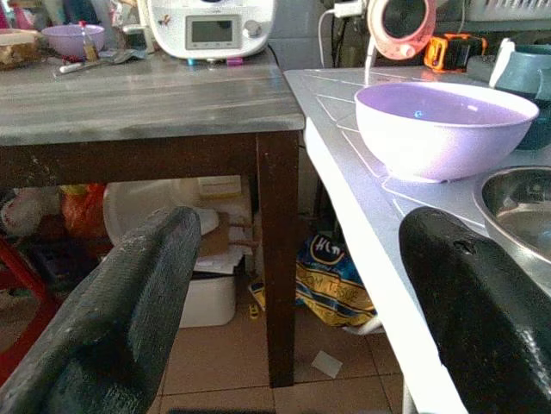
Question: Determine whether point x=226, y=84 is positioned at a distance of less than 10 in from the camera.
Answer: Nope

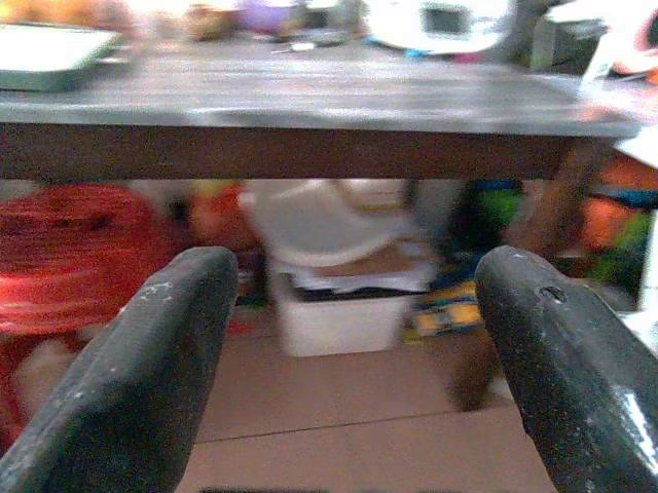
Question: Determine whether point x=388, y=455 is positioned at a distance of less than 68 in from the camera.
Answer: Yep

